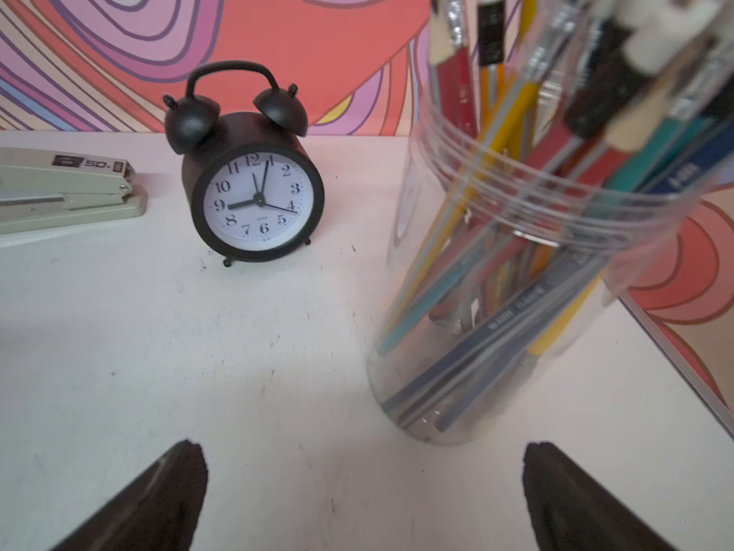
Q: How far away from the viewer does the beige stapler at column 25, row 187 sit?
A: Roughly 9.2 in.
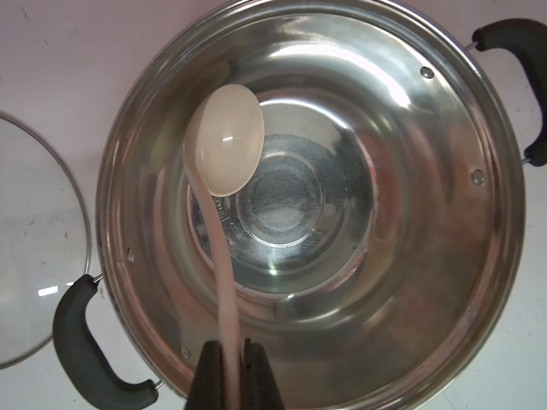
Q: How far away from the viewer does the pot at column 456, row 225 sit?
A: Roughly 9.5 in.
